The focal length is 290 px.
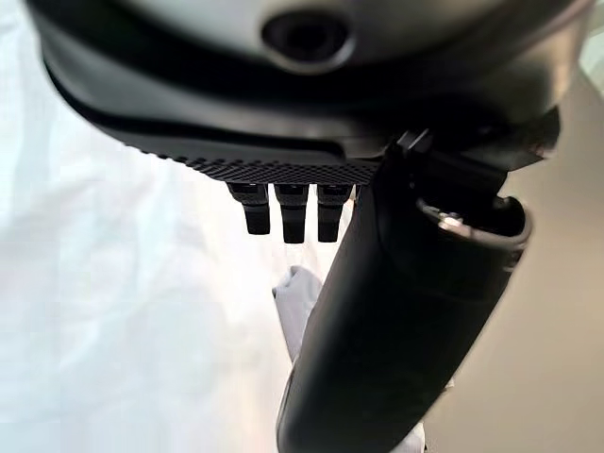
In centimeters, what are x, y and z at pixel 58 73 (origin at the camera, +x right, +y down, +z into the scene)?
(-4.5, -2.9, 4.9)

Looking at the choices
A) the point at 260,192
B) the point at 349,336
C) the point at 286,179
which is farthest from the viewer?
the point at 260,192

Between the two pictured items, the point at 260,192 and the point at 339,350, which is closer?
the point at 339,350

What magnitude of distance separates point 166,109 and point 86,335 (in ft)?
0.605

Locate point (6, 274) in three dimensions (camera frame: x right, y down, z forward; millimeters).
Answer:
(-194, 23, 177)

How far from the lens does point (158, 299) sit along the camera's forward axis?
0.190m

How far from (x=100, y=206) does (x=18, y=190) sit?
0.172ft

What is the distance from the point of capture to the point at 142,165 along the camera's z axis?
0.216m

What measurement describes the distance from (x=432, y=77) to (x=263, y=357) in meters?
0.236

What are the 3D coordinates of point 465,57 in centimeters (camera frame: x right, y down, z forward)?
(2.3, -2.8, 4.4)

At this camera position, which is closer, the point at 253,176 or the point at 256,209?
the point at 253,176

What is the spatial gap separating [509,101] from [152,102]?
0.064 m

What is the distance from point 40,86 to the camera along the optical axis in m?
0.204

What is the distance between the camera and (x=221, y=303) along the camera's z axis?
0.222 metres

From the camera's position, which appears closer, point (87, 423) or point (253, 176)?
point (253, 176)

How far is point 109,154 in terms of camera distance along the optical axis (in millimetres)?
208

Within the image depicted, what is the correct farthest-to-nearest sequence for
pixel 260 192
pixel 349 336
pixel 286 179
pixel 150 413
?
pixel 150 413
pixel 260 192
pixel 286 179
pixel 349 336

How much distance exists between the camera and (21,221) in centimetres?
18.4

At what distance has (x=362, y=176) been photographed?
3.17 inches

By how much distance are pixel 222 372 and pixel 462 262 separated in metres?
0.197

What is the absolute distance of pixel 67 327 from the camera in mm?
174

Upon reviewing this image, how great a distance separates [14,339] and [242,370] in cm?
14.0

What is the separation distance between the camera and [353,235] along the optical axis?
0.065 meters
